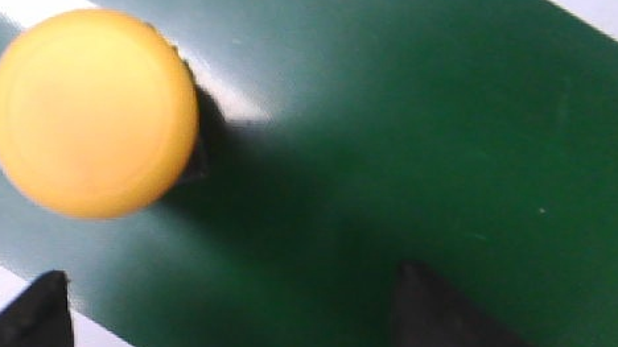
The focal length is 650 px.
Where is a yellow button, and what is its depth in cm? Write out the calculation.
Position in the image: (93, 98)
Opposite edges: (91, 9), (91, 217)
Span in the image = 217 - 9 = 208 px
Actual span ≈ 3.8 cm
Depth = focal length × actual span / span in the image = 650 × 3.8 / 208 = 11.9 cm
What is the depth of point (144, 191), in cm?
11.8
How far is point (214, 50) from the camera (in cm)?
19.1
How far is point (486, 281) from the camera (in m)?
0.189
